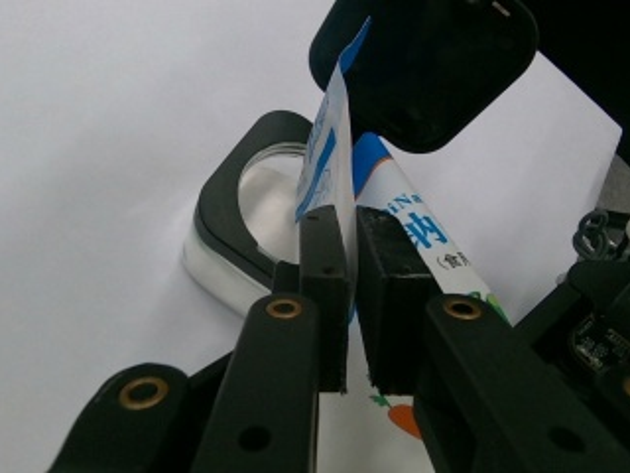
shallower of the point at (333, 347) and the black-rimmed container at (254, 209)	The point at (333, 347)
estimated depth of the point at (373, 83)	18.3 cm
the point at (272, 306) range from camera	7.5 cm
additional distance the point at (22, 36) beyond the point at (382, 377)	15.8 cm
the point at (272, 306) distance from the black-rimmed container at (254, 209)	12.8 cm
